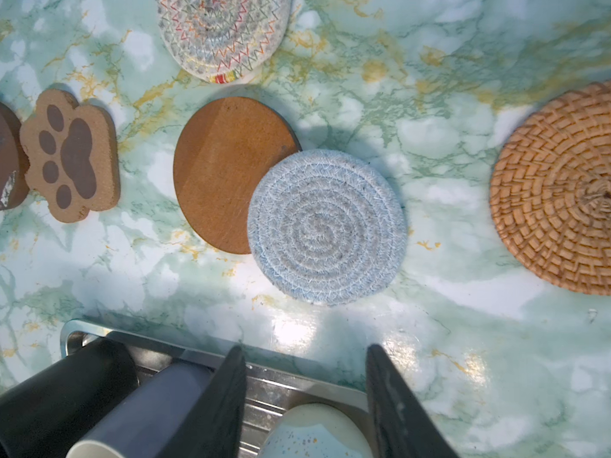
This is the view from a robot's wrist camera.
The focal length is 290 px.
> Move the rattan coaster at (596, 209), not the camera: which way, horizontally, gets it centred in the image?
Left.
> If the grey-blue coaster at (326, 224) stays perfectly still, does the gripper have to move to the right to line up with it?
Yes.
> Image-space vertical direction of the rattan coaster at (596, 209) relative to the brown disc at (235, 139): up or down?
Down.
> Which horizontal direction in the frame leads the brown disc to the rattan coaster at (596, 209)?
Right.
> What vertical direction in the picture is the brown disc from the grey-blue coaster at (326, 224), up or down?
Up.
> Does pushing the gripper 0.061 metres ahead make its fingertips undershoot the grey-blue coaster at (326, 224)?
Yes.
